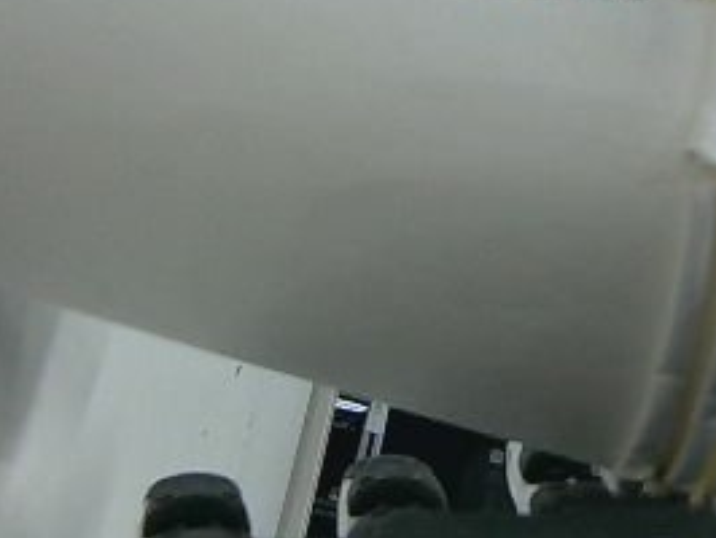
The segment joining the surface at x=200, y=178 and the surface at x=528, y=254 has a length of 1.8 inches.
The surface at x=200, y=178 sits 6.5 inches from the camera.
The depth of the surface at x=162, y=117 is 6.5 inches.
The camera's distance to the surface at x=507, y=100 comes out to 6.1 inches.
From the surface at x=507, y=100 to the surface at x=162, y=117 it is 1.8 inches.
Measured from the camera, the surface at x=246, y=103 is 6.4 inches away.
The camera sees the surface at x=405, y=377 at a depth of 6.7 inches.
